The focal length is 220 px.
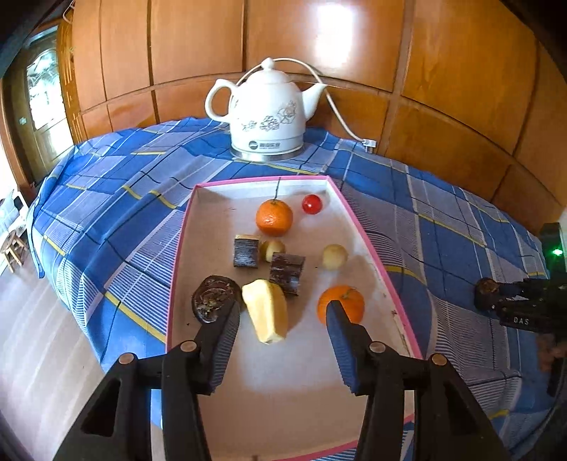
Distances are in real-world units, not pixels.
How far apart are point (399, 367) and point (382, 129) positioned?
537mm

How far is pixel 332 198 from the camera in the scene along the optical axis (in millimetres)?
278

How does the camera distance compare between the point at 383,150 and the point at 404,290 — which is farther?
the point at 383,150

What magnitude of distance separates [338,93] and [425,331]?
19.94 inches

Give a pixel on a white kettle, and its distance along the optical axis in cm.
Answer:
[267, 110], 31.3 cm

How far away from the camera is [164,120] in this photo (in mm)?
606

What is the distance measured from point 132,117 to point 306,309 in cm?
96.9

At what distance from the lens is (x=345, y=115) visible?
0.444 meters

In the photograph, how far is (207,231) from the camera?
24.6 cm

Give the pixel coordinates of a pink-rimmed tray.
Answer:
(358,227)

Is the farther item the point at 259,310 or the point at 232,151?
the point at 232,151

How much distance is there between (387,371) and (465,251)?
1.088 ft

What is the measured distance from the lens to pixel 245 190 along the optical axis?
285 mm

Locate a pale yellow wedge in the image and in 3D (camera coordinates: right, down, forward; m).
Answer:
(267, 310), at (-0.010, 0.044, 0.147)

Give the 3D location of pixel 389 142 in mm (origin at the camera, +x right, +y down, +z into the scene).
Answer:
(269, -259, 447)

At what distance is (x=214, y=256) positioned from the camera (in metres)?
0.222

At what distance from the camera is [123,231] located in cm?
22.2

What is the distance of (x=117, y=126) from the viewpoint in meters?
0.671

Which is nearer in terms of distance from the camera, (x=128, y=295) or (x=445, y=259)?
(x=128, y=295)

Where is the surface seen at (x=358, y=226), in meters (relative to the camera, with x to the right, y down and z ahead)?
(0.083, -0.023, 0.226)
